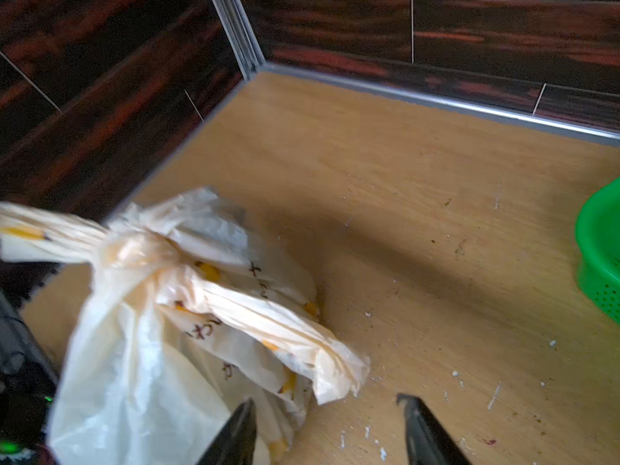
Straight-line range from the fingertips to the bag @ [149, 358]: 110 mm.
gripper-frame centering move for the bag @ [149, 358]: 95 mm to the left, 27 mm down.
